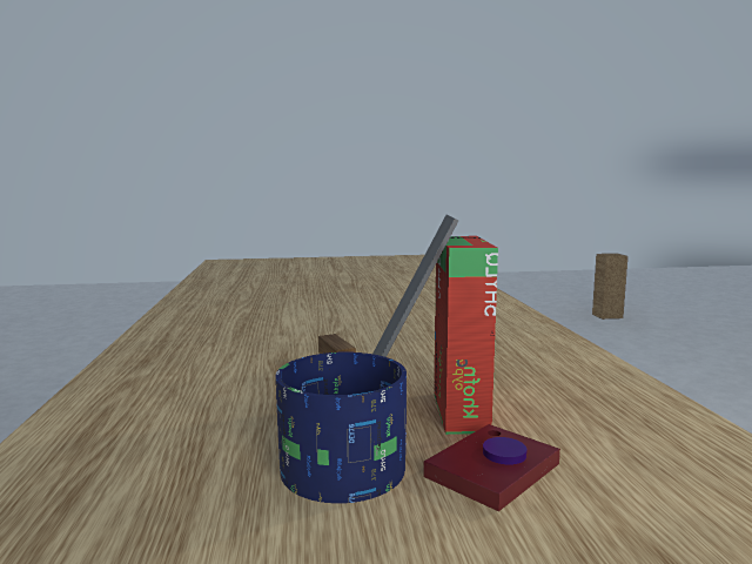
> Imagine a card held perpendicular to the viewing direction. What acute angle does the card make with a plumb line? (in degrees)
11
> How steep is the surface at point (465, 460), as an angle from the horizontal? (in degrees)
0
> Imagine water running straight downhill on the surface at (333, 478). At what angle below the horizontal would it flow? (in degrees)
89
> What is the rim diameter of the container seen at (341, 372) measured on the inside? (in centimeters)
10
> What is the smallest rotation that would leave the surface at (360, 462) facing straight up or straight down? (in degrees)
89
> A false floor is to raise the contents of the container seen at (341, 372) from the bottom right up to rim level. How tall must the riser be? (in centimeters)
8
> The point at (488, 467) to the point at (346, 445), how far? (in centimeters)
12
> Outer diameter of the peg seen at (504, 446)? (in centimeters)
4
